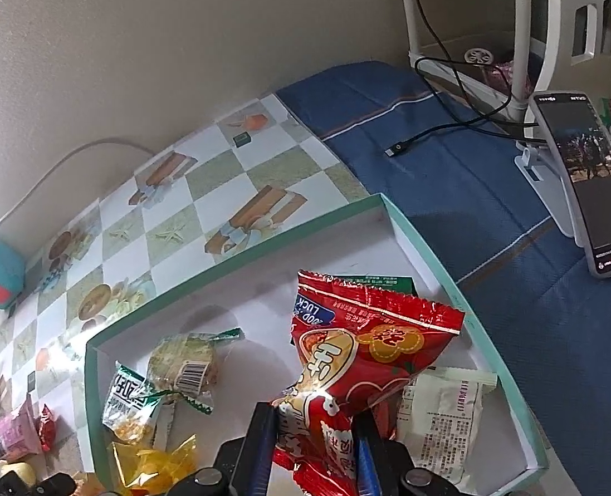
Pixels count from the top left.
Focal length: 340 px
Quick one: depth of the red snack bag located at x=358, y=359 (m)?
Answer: Approximately 0.100 m.
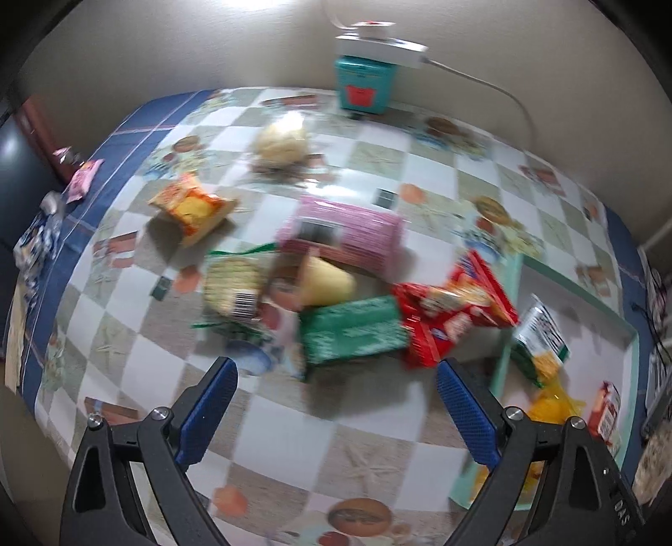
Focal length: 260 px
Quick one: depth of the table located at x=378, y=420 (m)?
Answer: Approximately 0.177 m.
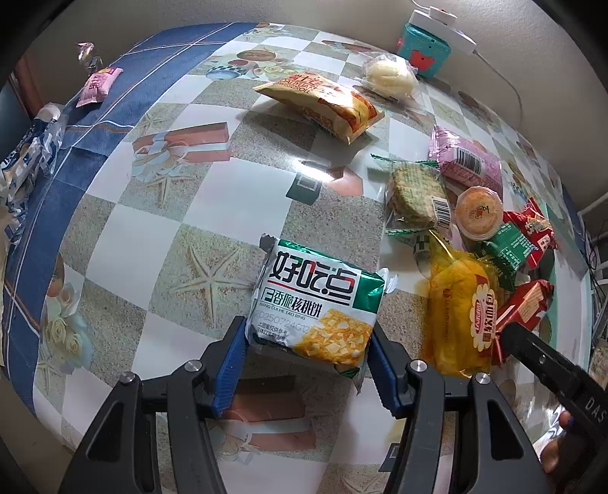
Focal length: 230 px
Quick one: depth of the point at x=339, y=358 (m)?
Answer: Approximately 0.093 m.
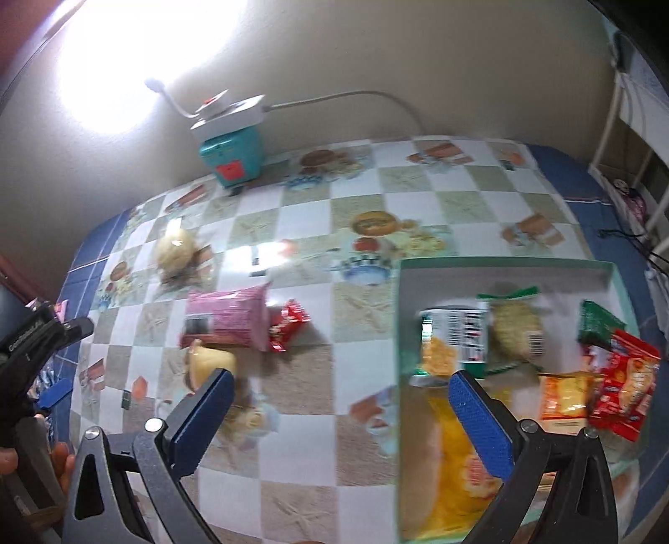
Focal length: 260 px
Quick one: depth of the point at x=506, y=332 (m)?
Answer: Approximately 0.176 m.
